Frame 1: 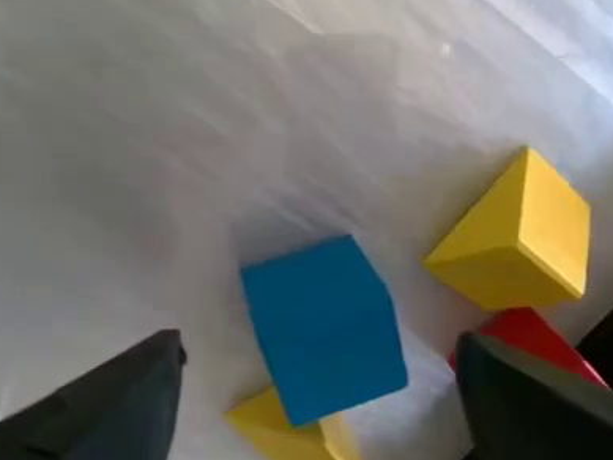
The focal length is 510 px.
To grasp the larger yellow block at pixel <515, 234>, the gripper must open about 3.4 centimeters.
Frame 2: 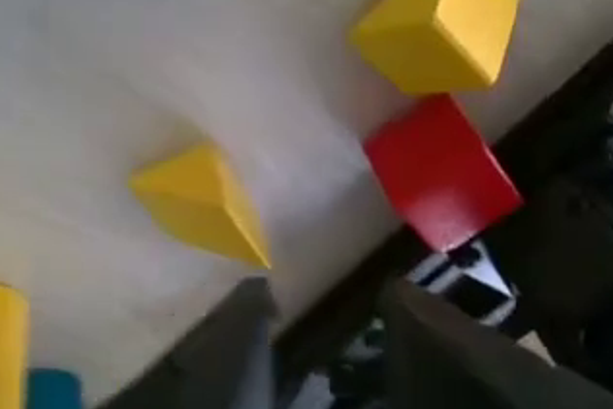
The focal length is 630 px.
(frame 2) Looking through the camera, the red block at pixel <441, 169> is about 17.1 centimeters away.
